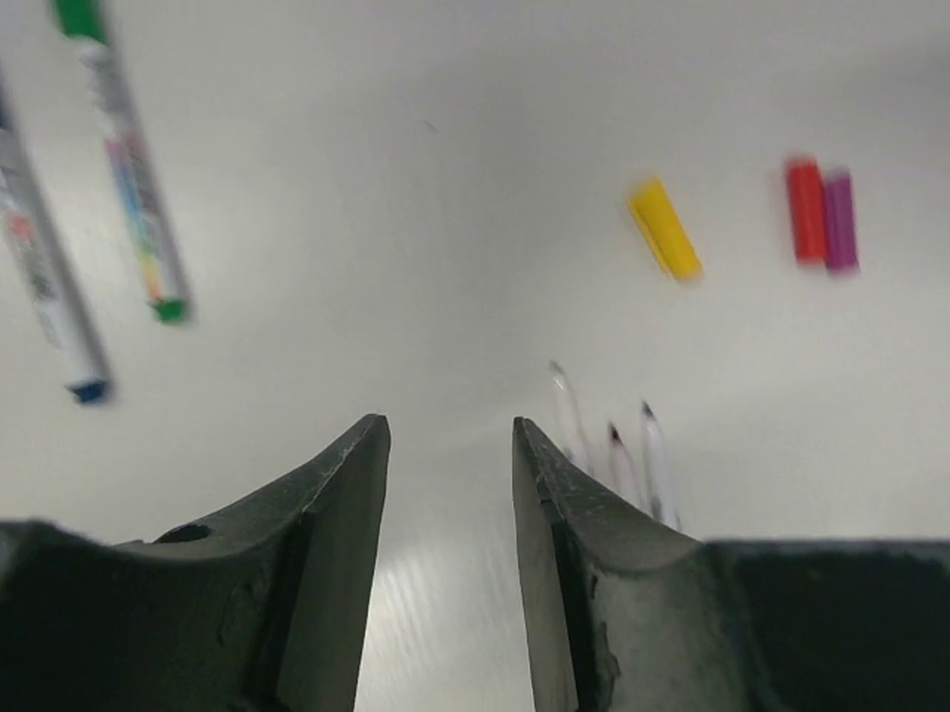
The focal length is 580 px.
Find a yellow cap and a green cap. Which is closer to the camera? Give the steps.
Yellow cap: pixel (650, 208), depth ≈ 22.8 cm
Green cap: pixel (80, 21), depth ≈ 20.2 cm
Depths: 20.2 < 22.8
Answer: green cap
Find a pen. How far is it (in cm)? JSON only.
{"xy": [146, 233], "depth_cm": 20.9}
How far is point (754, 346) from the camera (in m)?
0.243
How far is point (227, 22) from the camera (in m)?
0.211
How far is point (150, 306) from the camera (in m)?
0.210
